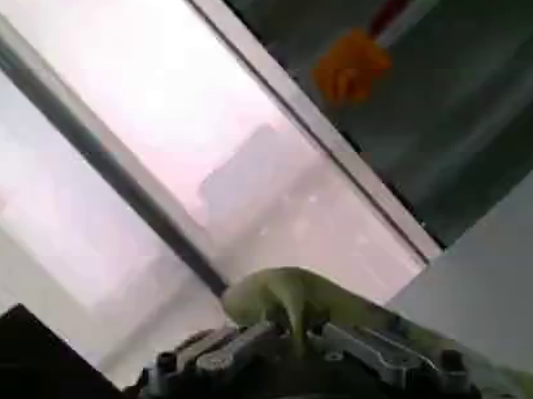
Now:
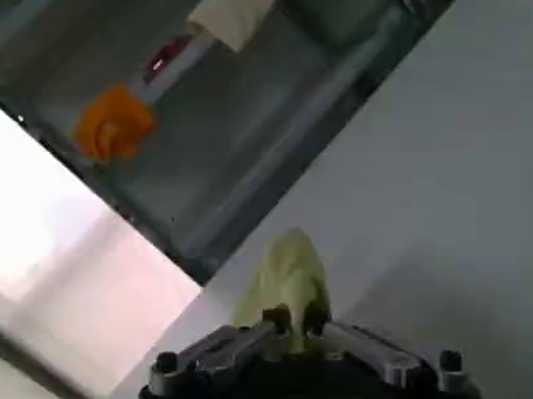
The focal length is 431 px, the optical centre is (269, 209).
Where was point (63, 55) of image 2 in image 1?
[289, 10]
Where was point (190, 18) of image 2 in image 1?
out of view
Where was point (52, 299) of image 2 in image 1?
[253, 241]
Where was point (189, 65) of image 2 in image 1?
[427, 8]
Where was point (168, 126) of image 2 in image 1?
[382, 79]
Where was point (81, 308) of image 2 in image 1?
[277, 253]
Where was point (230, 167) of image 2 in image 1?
[444, 122]
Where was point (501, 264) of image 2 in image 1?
out of view
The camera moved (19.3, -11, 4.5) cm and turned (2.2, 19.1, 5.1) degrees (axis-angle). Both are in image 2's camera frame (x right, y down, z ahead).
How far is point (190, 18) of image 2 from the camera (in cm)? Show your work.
Same point in image 1: out of view, so can't triangulate
Depth by eye: about 112.0 cm
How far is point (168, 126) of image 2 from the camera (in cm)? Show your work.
Same point in image 1: (382, 79)
Lens distortion: small
With the camera's turn undone = (382, 79) rotated by (-2.2, -19.1, -5.1) degrees = (225, 97)
Disparity in x = 225 - 168 = 57 px
Pixels from centre = 225 - 269 = -44 px
Depth = (focal length * move right - pixels from centre * move ahead) / disparity = (431 * 19.3 - (-44) * 4.5) / 57 = (8318.3 - (-198)) / 57 = 8516.3 / 57 = 149.4 cm
